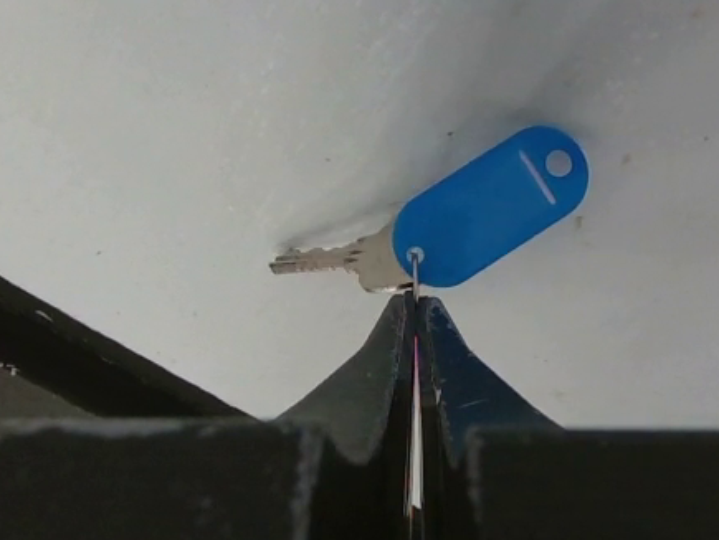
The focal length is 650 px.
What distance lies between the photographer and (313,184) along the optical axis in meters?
0.170

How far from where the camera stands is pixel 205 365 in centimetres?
22.6

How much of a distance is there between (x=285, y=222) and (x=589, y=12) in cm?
9.5

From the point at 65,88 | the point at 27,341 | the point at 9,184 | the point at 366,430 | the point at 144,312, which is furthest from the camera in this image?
the point at 27,341

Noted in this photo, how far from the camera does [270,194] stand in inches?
6.89

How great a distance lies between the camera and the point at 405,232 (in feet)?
0.489

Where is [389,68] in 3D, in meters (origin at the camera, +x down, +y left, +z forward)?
(-0.046, -0.007, 0.146)

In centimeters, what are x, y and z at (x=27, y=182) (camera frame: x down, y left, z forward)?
(-2.5, 9.4, 19.1)

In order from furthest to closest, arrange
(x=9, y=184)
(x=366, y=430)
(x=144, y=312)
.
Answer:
(x=144, y=312) > (x=9, y=184) > (x=366, y=430)

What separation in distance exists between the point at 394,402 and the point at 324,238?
3.92 inches

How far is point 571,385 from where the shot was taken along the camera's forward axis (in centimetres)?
19.6

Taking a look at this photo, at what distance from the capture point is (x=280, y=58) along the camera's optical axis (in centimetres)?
15.0

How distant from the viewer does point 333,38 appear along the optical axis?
0.144 m

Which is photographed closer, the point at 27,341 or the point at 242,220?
the point at 242,220

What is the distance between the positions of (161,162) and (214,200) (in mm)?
17

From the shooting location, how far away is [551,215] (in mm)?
146

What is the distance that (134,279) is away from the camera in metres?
0.207

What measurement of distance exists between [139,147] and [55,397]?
124 mm

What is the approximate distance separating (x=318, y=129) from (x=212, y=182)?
0.035m

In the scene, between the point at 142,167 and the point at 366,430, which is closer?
the point at 366,430

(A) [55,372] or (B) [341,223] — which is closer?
(B) [341,223]

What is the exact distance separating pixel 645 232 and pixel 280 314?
10.9 cm

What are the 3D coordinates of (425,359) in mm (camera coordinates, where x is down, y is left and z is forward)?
(14, -10, 102)
